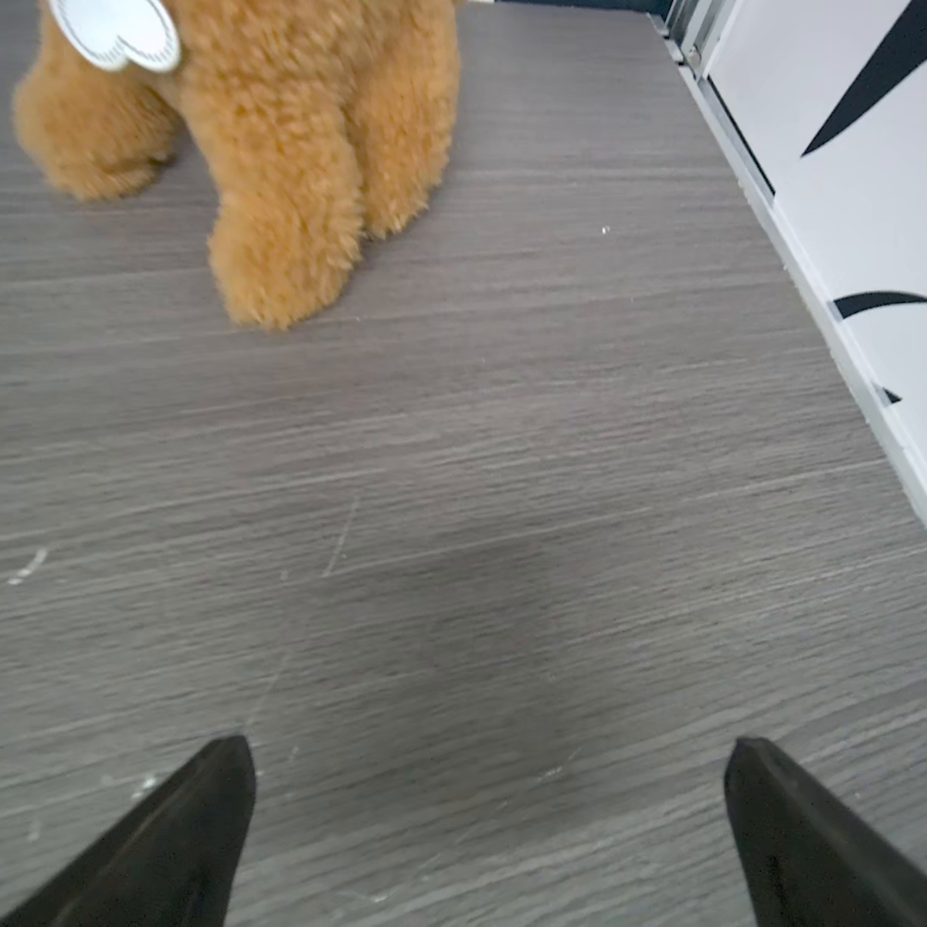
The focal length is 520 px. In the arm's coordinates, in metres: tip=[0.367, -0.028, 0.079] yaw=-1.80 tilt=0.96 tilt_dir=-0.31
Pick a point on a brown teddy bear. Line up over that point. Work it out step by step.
Brown teddy bear: at (313, 91)
Going straight down, the gripper lands at: (479, 762)
Offset right in the picture ≈ -0.068 m
Offset up in the picture ≈ 0.183 m
Picture right, in the arm's axes = (cos(yaw), sin(yaw)) = (cos(-1.80), sin(-1.80)) = (-0.227, -0.974)
Picture up, in the arm's axes = (-sin(yaw), cos(yaw)) = (0.974, -0.227)
Move = offset right × picture right + offset up × picture up = -0.068 × (-0.227, -0.974) + 0.183 × (0.974, -0.227) = (0.194, 0.025) m
Target = tip + move = (0.367, -0.028) + (0.194, 0.025) = (0.561, -0.003) m
Length of the move = √(0.194² + 0.025²) = 0.196 m
Already lined up (within 0.02 m)? 0.196 ≥ 0.02, so no
